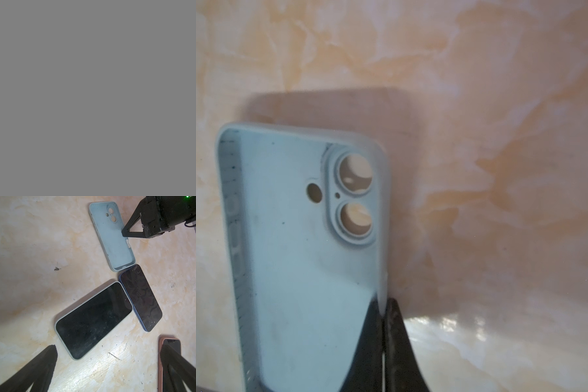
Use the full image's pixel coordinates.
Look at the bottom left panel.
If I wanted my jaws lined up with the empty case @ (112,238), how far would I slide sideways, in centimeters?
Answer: Right 1.2 cm
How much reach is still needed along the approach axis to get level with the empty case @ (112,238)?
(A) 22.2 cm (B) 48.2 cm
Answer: A
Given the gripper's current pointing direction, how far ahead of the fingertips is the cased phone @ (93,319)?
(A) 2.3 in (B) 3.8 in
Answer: B
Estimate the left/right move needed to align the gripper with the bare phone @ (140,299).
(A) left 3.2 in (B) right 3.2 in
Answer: B
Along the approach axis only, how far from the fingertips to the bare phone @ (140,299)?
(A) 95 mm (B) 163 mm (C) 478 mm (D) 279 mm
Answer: B
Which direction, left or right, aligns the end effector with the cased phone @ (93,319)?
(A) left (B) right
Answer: A
